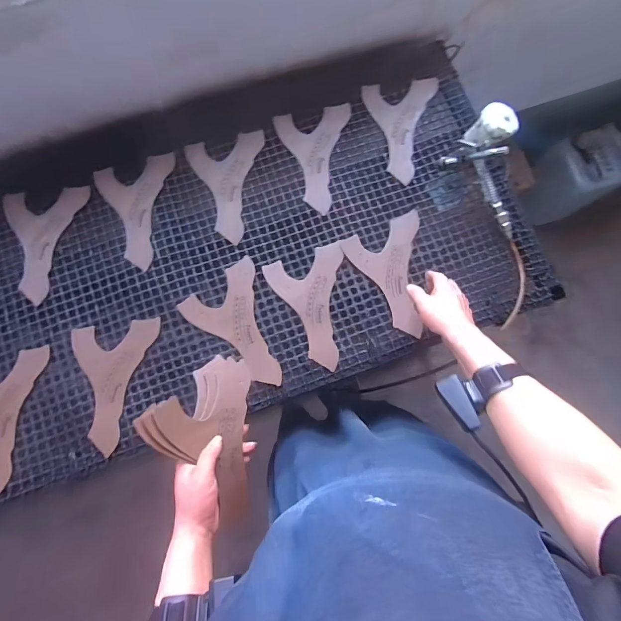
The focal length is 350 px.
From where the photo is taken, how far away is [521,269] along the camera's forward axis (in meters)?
0.67

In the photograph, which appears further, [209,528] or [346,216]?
[346,216]

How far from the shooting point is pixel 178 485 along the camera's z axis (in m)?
0.46

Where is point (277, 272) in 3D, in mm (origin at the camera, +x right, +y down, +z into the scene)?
(-63, -71, 671)

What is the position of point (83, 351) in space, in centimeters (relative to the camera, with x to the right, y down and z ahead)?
(-41.0, 7.3, 64.1)

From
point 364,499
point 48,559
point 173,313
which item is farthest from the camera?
point 48,559

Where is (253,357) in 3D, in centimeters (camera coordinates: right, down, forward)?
(-10.3, 8.5, 64.1)

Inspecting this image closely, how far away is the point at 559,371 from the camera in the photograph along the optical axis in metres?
1.54

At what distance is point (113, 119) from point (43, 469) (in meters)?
0.70

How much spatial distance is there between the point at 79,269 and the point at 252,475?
2.035ft

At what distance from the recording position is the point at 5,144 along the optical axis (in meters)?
0.71

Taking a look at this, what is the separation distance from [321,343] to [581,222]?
1561mm

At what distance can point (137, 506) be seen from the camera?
1334 mm

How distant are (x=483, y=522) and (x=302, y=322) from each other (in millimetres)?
432

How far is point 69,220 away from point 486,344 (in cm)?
77.2

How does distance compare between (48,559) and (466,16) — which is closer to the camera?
(466,16)

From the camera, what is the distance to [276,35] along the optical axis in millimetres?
721

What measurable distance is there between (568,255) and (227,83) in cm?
165.6

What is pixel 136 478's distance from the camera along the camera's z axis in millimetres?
1351

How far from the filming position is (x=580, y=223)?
157.2cm

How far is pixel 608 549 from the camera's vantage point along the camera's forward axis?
27.0 centimetres

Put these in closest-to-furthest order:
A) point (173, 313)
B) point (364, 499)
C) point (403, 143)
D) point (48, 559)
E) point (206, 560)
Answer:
point (364, 499), point (206, 560), point (173, 313), point (403, 143), point (48, 559)

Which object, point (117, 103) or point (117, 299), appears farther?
point (117, 103)
